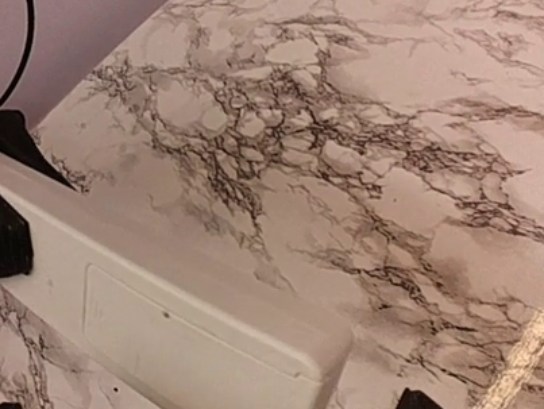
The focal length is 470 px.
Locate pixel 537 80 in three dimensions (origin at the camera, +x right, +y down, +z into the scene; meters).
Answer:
(0.217, -0.096, 0.326)

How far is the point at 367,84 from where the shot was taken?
1.258ft

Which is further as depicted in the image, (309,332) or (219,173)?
(219,173)

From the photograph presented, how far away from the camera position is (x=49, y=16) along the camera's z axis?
565 millimetres

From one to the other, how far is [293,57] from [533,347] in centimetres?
32.8

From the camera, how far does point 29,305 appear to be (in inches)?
4.76

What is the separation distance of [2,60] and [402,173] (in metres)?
0.53

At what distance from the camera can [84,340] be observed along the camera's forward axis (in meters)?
0.11

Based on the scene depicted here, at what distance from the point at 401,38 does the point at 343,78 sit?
0.235 feet

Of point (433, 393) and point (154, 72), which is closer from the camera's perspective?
point (433, 393)

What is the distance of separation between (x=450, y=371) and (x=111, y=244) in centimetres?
21.5

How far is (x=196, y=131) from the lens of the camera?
42.2cm

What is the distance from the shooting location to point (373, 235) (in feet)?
1.00

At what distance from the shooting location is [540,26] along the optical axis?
1.164ft

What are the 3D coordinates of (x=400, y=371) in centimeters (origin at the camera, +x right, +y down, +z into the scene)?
(7.6, 9.6, 25.2)

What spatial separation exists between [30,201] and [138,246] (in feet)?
0.12

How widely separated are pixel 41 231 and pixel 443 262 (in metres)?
0.24

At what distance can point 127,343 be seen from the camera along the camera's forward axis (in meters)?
0.10

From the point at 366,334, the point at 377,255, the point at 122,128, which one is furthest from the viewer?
the point at 122,128

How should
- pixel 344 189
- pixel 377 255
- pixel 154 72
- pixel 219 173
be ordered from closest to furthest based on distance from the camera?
pixel 377 255 < pixel 344 189 < pixel 219 173 < pixel 154 72

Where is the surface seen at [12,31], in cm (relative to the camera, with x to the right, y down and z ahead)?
(-34.7, -23.8, 53.4)

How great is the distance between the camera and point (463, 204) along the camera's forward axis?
29.5 centimetres
